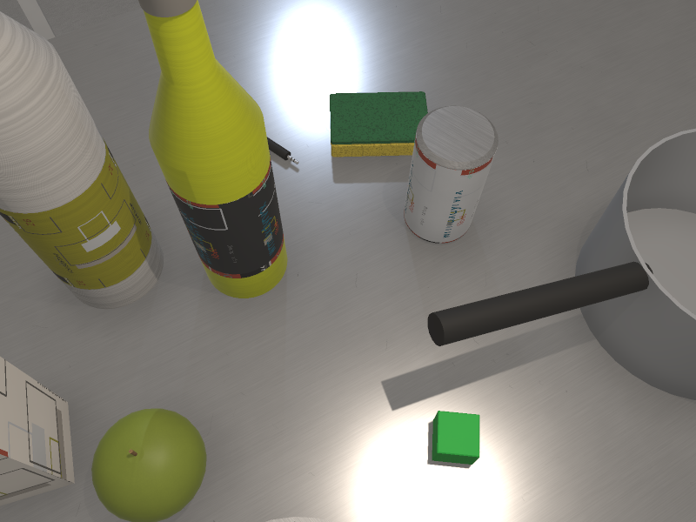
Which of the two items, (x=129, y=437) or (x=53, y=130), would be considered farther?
(x=129, y=437)

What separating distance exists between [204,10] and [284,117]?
20.2 cm

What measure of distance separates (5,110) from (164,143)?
8.7 cm

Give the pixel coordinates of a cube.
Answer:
(456, 438)

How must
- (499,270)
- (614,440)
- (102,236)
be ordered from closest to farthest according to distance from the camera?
(102,236) < (614,440) < (499,270)

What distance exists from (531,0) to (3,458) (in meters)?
0.726

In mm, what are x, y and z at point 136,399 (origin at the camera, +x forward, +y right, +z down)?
(494, -176, 115)

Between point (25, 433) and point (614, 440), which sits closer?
point (25, 433)

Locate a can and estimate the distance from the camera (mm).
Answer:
(448,172), 469 mm

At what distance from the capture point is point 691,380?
18.34 inches

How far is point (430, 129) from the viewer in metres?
0.477

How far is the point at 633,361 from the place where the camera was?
492 mm

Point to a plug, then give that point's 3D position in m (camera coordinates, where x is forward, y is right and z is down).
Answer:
(280, 150), at (0.609, -0.069, -0.113)

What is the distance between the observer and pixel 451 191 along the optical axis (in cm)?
49.0

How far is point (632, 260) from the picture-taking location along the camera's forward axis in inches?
17.22

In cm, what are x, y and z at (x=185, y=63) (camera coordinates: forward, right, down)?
(32.8, -8.9, -10.9)

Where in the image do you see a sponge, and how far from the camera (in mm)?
[375, 123], 605 mm

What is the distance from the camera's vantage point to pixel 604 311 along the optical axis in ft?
1.620

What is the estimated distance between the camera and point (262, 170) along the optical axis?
41.0 centimetres

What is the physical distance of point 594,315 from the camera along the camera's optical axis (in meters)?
0.511

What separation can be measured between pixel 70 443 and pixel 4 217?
0.186m
